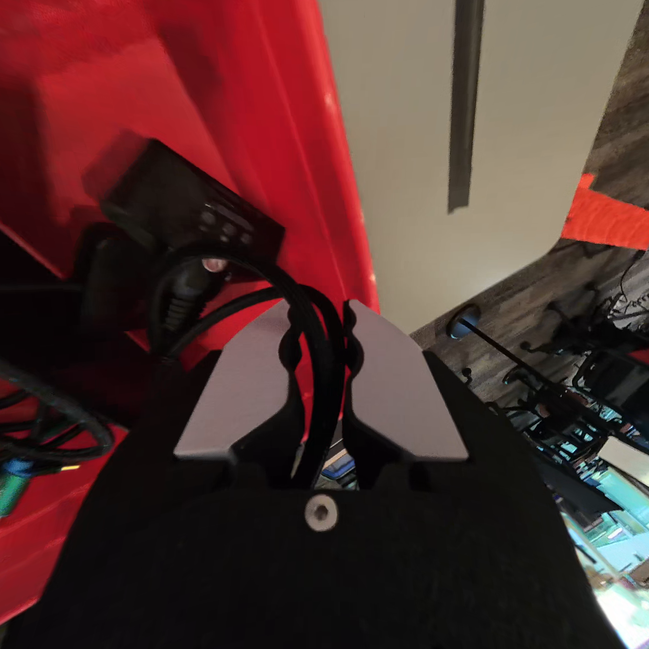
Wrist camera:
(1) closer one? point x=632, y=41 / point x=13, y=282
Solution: Point x=13, y=282 is closer.
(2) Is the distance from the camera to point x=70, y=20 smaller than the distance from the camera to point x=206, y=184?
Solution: Yes
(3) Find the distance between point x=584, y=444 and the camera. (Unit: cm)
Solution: Its depth is about 233.0 centimetres.
